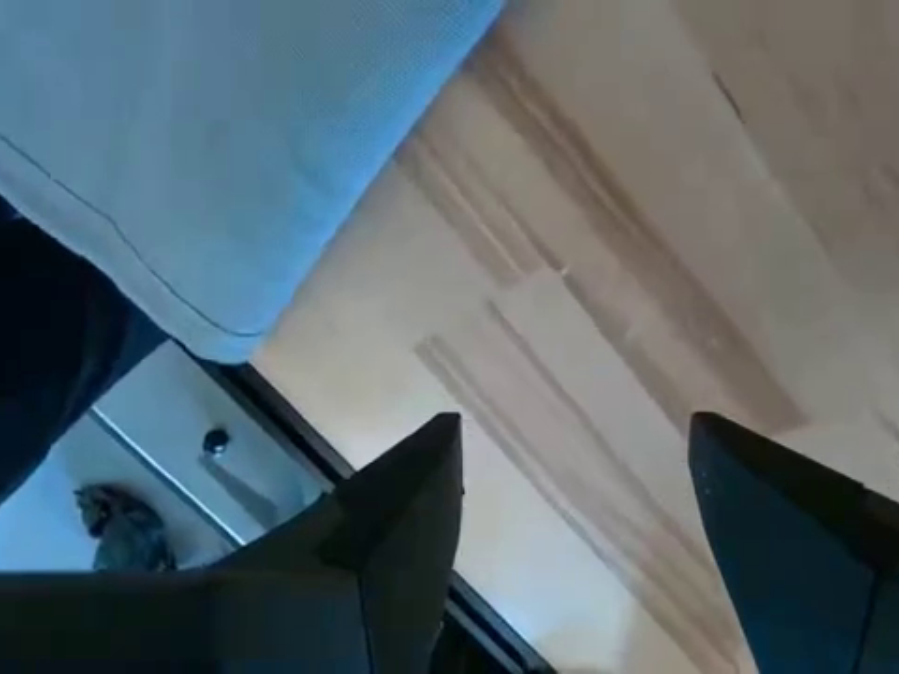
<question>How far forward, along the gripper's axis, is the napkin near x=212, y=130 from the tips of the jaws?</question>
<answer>38 millimeters.</answer>
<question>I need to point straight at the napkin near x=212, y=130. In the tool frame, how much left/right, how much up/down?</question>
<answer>77 millimeters to the left, 52 millimeters up.</answer>
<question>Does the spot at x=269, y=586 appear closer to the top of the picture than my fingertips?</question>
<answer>No.</answer>
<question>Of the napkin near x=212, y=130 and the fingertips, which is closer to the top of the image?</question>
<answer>The napkin near x=212, y=130.</answer>
